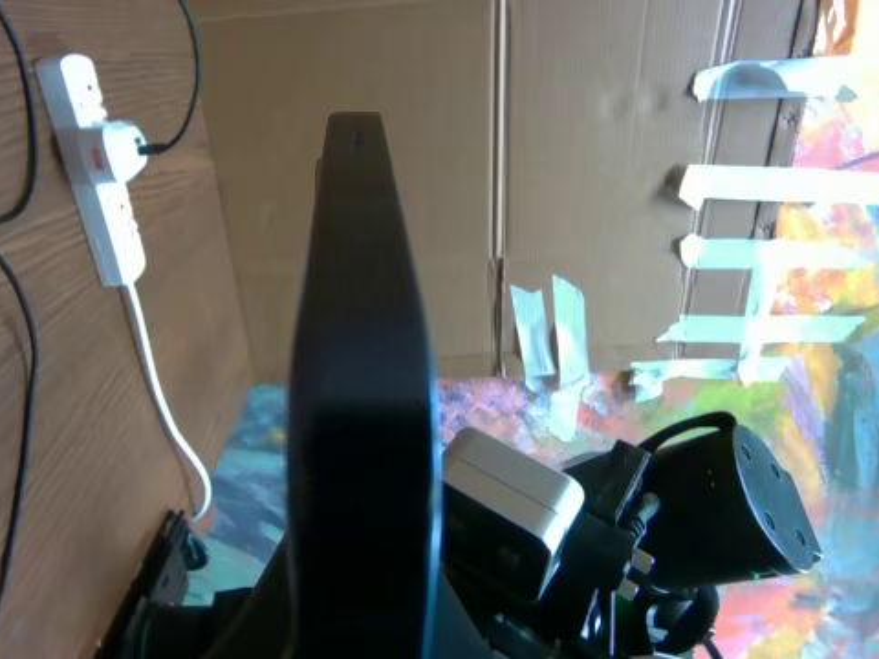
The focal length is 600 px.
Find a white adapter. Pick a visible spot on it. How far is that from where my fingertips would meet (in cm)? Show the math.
Where the fingertips would meet: pixel (359, 541), depth ≈ 9.5 cm
White adapter: pixel (97, 140), depth ≈ 50.2 cm
Ahead = object depth − fingertip depth = 50.2 − 9.5 = 40.7 cm
Right of the fingertips ≈ -22.6 cm
Down from the fingertips ≈ -19.6 cm
Distance = √(ahead² + right² + down²) = √(40.7² + (-22.6)² + (-19.6)²) = 50.5 cm
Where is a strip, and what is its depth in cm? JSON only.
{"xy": [713, 182], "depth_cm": 89.1}
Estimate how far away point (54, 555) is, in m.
0.483
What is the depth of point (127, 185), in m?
0.639
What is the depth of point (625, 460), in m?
0.187
